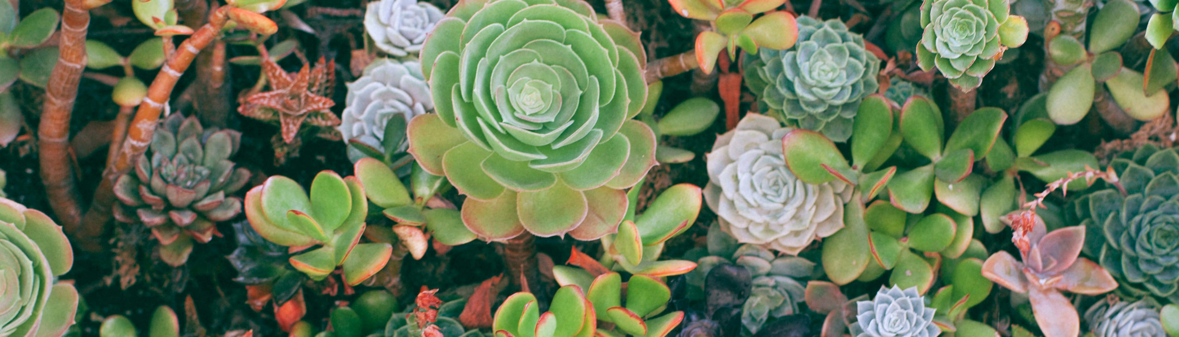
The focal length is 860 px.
Measured across, the white-green echeveria rosette located at (769, 190) comes to 0.101 m.
The white-green echeveria rosette located at (769, 190) lies at roughly 0.606 m from the camera.
The object referred to as the succulent stem located at (143, 127) is roughly 0.184 m long.
The large green rosette succulent located at (817, 78) has a width of 0.090 m.
The range from the camera to the large green rosette succulent located at (817, 78) is 0.588 m.
Judging by eye, the succulent stem located at (143, 127) is 0.575 m from the camera.
